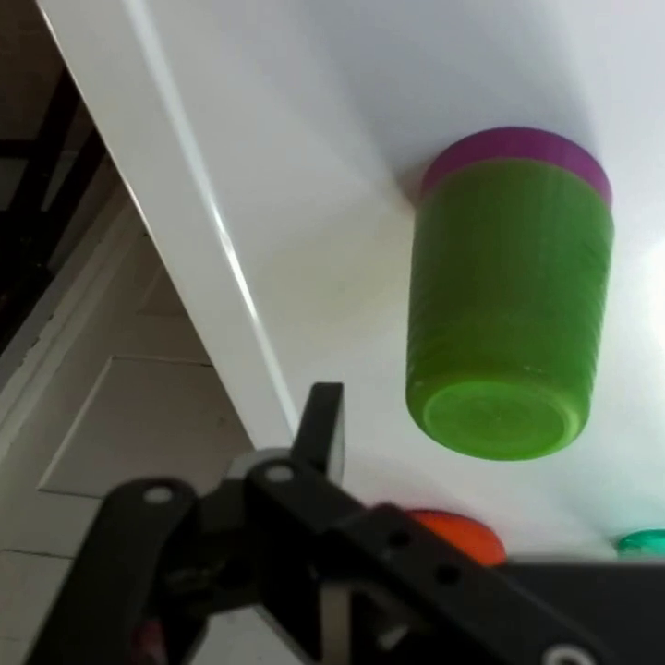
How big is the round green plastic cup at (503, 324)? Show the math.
Actual size ~ 11.5 cm
Edges: (489, 458), (525, 129)
Size in pixels = sqrt((525 - 489)**2 + (458 - 129)**2) = 331 px
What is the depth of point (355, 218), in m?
0.288
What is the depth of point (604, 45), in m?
0.215
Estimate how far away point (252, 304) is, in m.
0.346
